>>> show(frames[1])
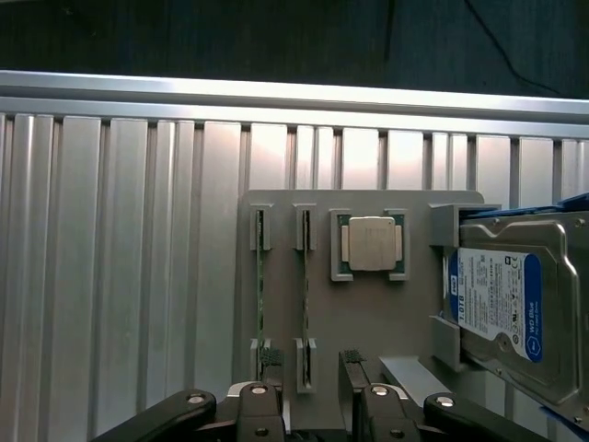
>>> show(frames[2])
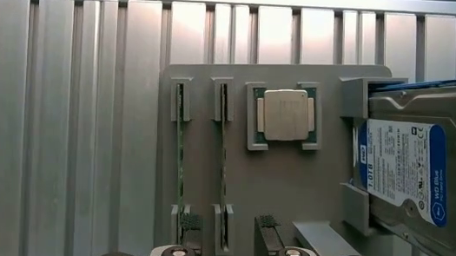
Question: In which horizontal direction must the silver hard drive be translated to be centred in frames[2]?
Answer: left

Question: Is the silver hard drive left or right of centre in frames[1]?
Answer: right

